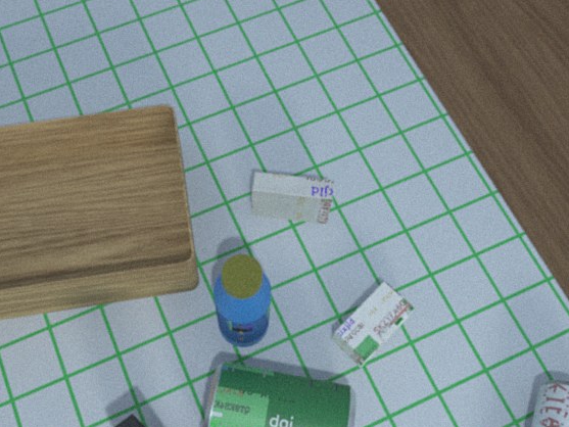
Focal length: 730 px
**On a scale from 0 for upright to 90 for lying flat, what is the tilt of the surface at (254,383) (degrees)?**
58 deg.

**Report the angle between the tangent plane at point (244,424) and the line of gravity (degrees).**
71 deg.

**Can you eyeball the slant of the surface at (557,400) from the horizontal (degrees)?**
44 deg.

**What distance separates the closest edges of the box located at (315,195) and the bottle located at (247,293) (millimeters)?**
80 mm.

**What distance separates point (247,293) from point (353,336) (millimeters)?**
133 mm.

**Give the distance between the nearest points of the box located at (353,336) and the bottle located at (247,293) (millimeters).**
56 mm.

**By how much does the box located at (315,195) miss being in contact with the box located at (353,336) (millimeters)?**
79 mm.

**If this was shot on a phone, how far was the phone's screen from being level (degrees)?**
24 deg.

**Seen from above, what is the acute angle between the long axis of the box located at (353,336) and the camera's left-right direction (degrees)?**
46 deg.

